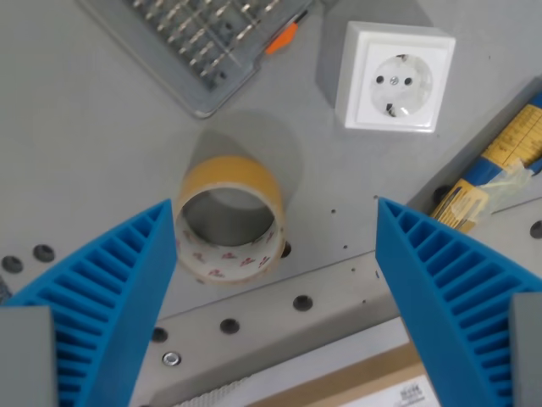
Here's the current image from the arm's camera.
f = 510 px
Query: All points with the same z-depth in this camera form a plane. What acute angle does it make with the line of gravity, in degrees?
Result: Approximately 64 deg.
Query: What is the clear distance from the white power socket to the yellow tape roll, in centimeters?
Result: Approximately 7 centimeters.
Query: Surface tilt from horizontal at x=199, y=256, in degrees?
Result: Approximately 88 deg.
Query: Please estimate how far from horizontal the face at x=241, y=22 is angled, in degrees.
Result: Approximately 4 deg.
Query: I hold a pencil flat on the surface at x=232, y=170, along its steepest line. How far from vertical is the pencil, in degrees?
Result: Approximately 0 deg.
